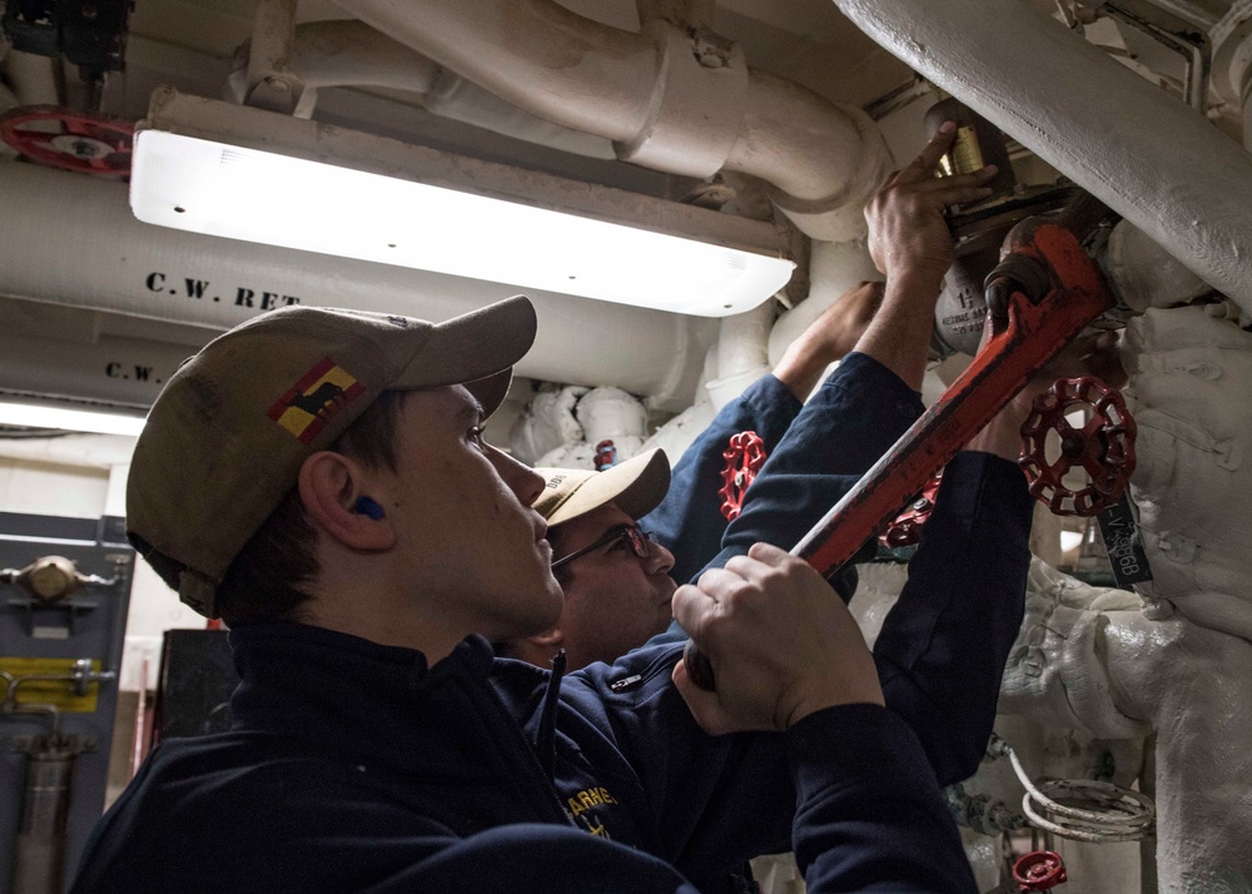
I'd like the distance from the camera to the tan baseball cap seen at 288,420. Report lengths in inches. 41.1 inches.
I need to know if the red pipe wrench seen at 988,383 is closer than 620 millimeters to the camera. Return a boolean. False
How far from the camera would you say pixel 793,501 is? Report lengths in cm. 128.3 centimeters.
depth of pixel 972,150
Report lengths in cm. 131.3 centimeters.
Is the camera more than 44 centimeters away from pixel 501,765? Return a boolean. True
